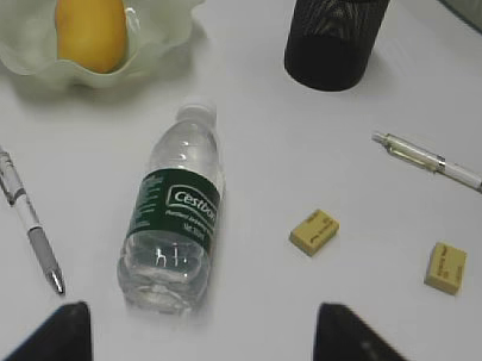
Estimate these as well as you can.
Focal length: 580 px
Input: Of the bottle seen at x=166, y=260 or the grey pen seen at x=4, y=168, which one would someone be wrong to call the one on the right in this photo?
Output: The grey pen
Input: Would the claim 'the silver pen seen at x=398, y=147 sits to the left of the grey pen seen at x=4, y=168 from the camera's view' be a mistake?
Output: Yes
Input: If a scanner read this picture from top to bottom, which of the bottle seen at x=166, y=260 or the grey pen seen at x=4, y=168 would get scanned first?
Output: The grey pen
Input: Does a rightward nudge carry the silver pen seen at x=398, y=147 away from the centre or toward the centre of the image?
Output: Away from the centre
